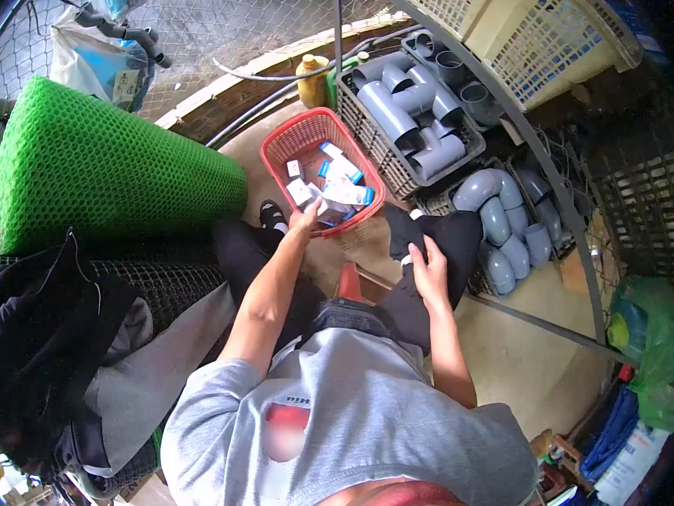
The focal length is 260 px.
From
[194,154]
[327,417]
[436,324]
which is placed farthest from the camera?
[194,154]

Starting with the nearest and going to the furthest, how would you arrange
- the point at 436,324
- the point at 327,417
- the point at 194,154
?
1. the point at 327,417
2. the point at 436,324
3. the point at 194,154

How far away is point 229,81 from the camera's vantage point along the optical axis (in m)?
0.90

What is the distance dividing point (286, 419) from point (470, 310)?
1.27 meters

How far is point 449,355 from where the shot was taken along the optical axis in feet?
1.38

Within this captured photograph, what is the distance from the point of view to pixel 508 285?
0.80 meters

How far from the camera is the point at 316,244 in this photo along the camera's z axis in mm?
1195

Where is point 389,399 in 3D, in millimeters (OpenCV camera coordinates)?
(62, 166, 258)

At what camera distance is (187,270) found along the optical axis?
564 mm

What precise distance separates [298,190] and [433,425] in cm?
84.3

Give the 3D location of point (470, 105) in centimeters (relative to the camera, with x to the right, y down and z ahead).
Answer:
(45.0, -48.8, 68.1)

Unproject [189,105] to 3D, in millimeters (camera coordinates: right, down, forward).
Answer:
(-658, -677, 901)

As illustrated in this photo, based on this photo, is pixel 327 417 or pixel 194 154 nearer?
pixel 327 417

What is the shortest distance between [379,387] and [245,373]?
0.17 meters

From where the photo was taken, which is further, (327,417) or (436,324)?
(436,324)

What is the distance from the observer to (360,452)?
0.18m

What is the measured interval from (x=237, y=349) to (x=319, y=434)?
19.6cm

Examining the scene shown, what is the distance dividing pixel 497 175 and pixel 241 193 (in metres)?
1.01

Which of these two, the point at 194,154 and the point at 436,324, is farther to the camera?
the point at 194,154

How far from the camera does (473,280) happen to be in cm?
95.8

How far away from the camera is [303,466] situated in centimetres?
15.8

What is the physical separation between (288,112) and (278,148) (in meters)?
0.30

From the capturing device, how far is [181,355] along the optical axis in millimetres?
379
